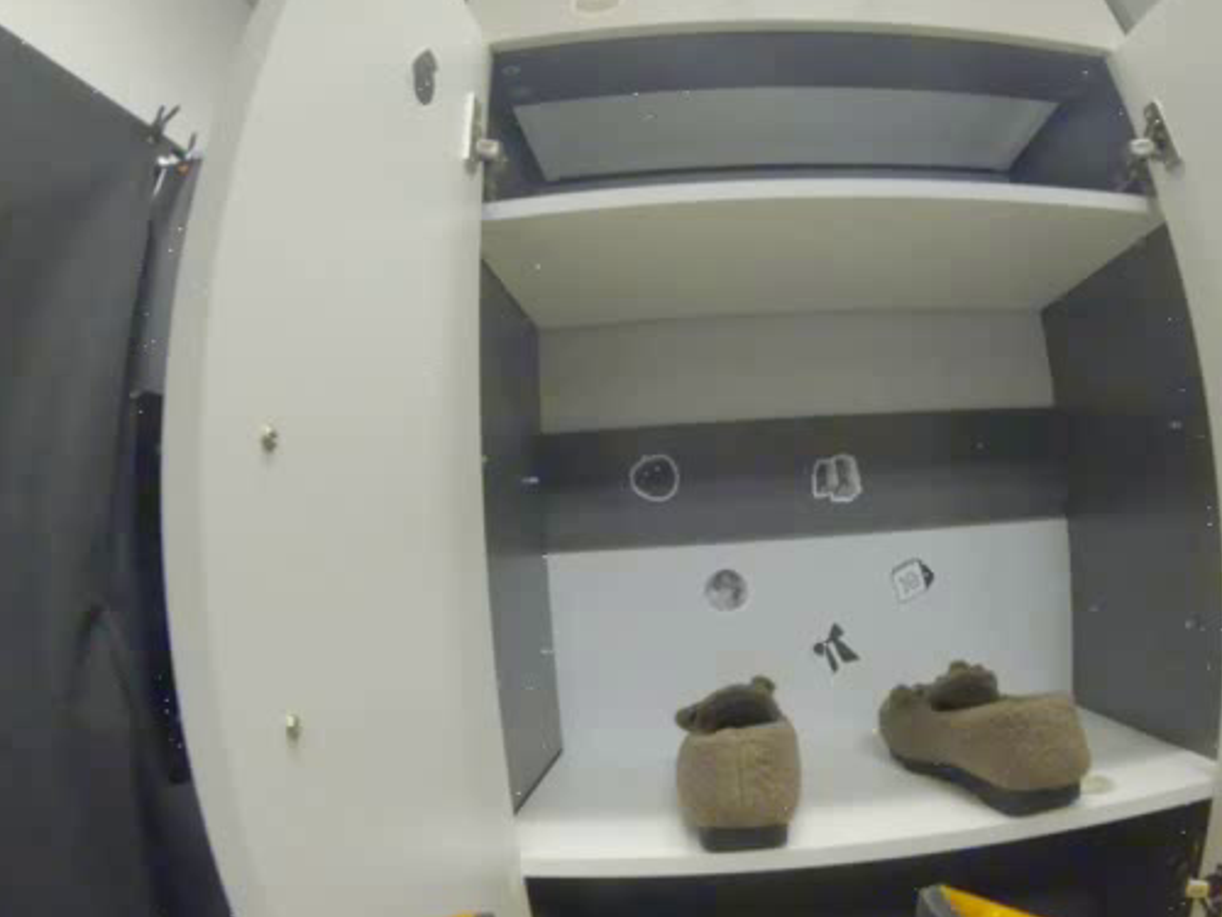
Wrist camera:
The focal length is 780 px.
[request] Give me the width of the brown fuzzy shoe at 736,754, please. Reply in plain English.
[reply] The brown fuzzy shoe at 736,754: about 71 mm.
